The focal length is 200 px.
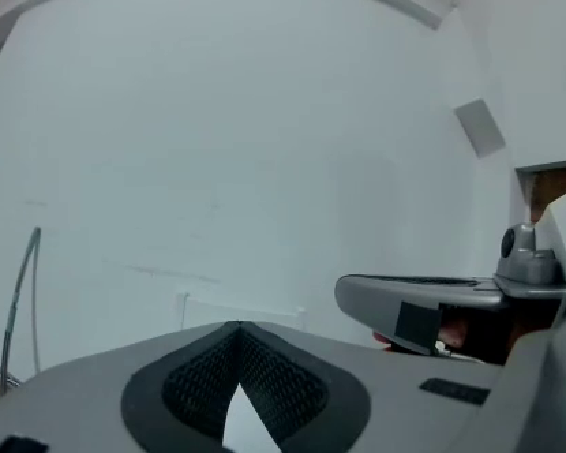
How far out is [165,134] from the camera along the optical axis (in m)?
0.460

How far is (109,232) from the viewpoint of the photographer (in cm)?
44.2

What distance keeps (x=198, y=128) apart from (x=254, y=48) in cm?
31.0

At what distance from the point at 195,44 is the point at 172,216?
530 mm

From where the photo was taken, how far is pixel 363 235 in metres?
0.588

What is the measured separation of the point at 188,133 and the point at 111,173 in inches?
9.93

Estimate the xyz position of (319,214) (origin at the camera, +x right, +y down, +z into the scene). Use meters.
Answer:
(0.099, -0.031, 0.557)

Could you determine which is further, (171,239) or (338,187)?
(338,187)

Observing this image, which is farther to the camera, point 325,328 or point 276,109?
point 325,328

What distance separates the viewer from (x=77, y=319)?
0.419 m

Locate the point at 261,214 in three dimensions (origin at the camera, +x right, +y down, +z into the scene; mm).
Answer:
(-55, -30, 525)

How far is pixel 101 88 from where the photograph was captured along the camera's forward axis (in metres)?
0.399

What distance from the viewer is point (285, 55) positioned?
1.689ft

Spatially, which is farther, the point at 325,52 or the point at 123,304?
the point at 325,52

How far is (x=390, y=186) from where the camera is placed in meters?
0.602

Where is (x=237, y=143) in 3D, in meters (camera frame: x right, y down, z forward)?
(-0.111, -0.216, 0.502)

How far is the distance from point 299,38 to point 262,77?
204 mm

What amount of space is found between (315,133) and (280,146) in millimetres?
109

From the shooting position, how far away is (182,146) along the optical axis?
472mm

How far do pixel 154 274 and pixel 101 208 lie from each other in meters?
0.249

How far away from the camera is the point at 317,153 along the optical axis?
21.55 inches
